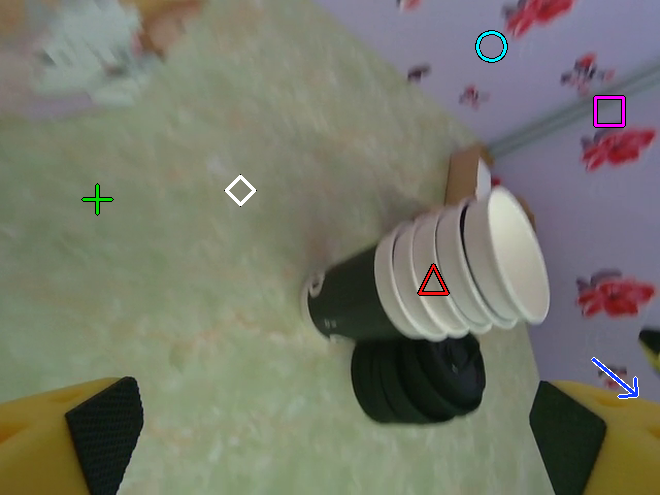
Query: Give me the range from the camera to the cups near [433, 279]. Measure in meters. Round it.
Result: 0.25 m
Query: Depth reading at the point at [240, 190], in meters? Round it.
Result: 0.35 m
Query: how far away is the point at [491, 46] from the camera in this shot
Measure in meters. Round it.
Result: 0.64 m
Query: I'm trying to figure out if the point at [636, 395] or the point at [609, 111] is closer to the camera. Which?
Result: the point at [636, 395]
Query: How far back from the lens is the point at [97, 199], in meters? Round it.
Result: 0.26 m
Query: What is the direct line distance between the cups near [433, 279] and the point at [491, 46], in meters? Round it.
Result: 0.55 m
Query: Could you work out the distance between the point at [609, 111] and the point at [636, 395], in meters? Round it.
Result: 0.51 m
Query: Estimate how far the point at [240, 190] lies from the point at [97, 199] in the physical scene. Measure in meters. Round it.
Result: 0.12 m
